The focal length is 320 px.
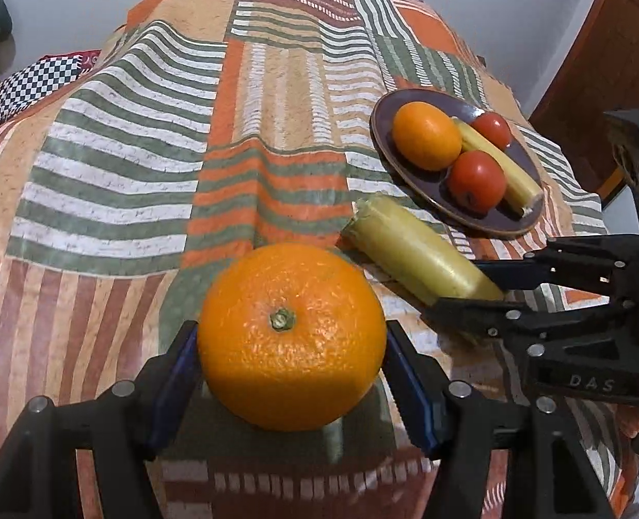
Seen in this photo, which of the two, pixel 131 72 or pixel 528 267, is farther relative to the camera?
pixel 131 72

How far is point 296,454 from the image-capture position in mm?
116

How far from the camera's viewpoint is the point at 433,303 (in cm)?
16.9

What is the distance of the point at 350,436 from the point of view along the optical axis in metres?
0.125

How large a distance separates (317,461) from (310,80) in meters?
0.322

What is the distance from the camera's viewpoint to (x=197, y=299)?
139 millimetres

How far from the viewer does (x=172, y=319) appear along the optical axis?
130 mm

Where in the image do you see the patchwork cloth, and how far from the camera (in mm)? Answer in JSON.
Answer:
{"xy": [169, 159], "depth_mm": 202}

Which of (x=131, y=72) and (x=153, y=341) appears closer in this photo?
(x=153, y=341)

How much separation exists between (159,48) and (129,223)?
0.641ft

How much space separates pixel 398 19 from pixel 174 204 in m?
0.540

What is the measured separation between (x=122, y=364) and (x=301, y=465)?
0.297ft

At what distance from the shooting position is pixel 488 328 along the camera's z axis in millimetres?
134

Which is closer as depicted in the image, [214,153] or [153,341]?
[153,341]

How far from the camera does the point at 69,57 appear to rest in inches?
16.30

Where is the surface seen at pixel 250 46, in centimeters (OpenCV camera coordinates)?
(-7.5, -24.5, 30.1)

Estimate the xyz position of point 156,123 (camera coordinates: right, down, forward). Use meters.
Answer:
(-0.125, -0.105, 0.205)

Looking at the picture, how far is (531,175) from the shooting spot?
274 millimetres
